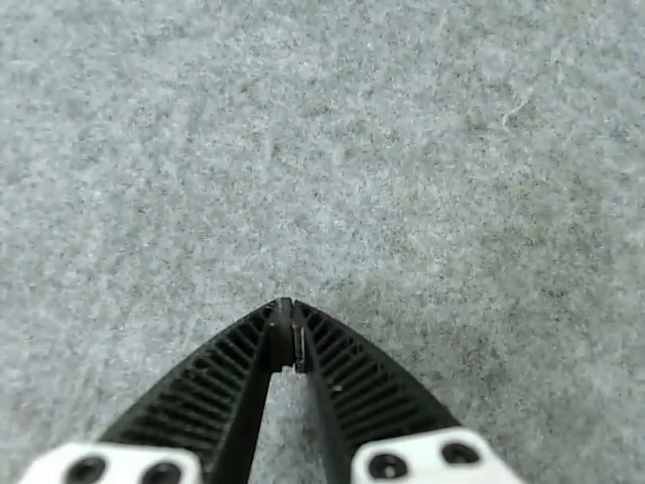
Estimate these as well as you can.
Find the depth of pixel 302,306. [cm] ~12.6 centimeters
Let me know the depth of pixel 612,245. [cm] ~15.6 centimeters
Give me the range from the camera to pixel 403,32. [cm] ~18.3 centimeters
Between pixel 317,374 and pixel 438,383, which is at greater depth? Pixel 438,383
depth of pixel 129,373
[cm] ~14.6 centimeters
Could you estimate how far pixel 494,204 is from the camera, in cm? ~16.1 centimeters
